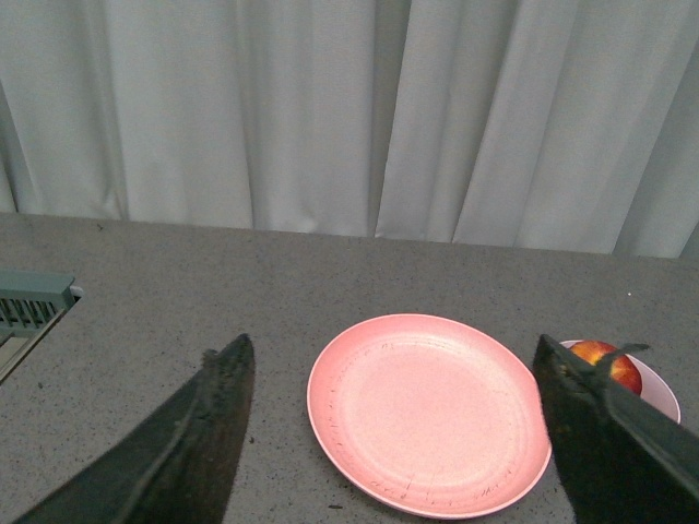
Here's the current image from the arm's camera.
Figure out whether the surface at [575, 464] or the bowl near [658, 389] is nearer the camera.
That's the surface at [575, 464].
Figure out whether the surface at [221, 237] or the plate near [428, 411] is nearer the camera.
That's the plate near [428, 411].
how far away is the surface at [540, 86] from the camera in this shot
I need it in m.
The surface at [540, 86] sits about 0.559 m away.
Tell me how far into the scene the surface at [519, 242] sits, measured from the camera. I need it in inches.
The surface at [519, 242] sits about 27.9 in away.
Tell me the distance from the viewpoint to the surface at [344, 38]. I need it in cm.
I'd say 54.6 cm.
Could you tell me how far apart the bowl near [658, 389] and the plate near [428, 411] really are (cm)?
I'd say 22.4 cm.
